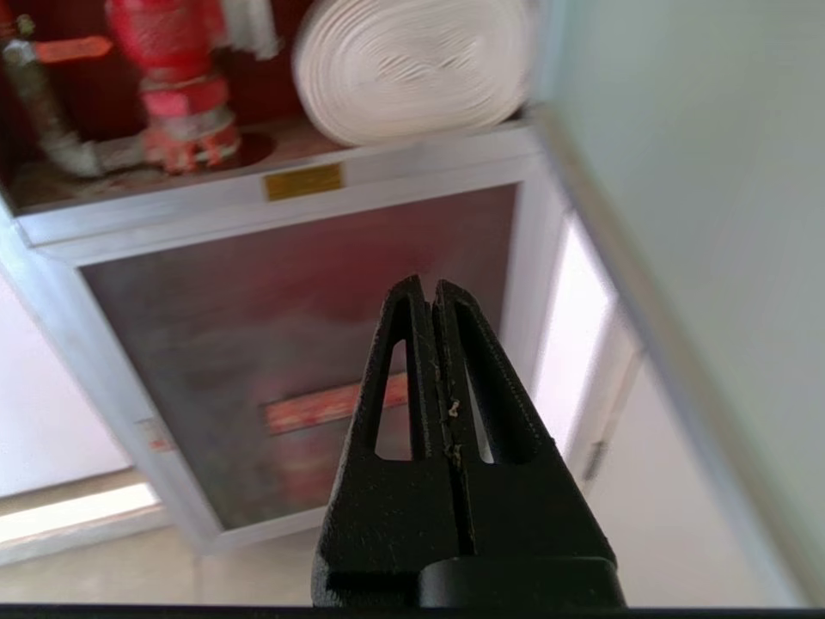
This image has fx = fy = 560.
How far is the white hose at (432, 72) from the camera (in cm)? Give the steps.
Real size ≈ 26.6 cm
Opposite edges: (295, 72), (528, 72)
Size in the image = 528 - 295 = 233 px
Distance = focal length × real size / size in the image = 560 × 26.6 / 233 = 63.9 cm
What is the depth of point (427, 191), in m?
0.702
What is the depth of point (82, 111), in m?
0.672
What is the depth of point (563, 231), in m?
0.782
